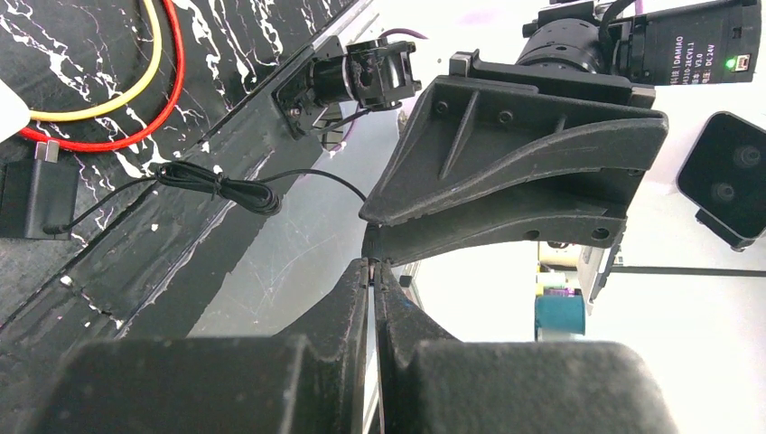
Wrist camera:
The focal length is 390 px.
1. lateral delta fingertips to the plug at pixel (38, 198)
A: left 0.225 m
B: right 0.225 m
A
